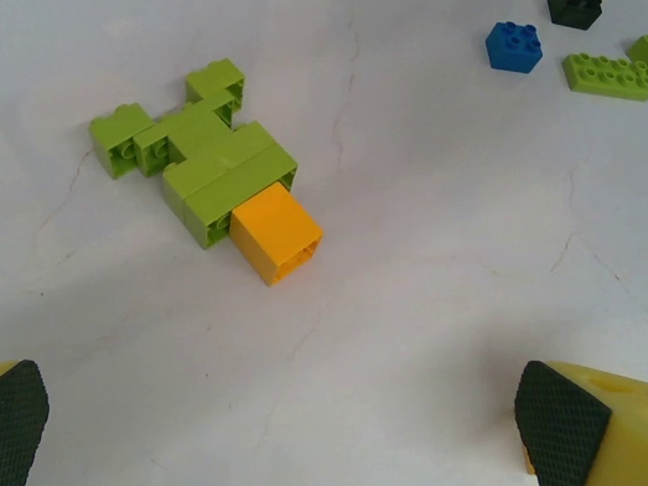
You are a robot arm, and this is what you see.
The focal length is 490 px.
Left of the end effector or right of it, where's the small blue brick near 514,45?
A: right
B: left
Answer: A: right
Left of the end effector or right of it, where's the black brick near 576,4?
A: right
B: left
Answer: A: right
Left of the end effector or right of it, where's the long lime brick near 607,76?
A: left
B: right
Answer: B: right
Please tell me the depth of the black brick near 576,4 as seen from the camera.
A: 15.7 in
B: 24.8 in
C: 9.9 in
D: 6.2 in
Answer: A: 15.7 in
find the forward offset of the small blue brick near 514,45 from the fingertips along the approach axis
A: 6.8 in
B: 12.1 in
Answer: B: 12.1 in
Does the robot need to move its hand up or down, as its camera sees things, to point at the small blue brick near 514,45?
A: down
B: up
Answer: B: up
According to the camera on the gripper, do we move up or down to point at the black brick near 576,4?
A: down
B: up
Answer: B: up
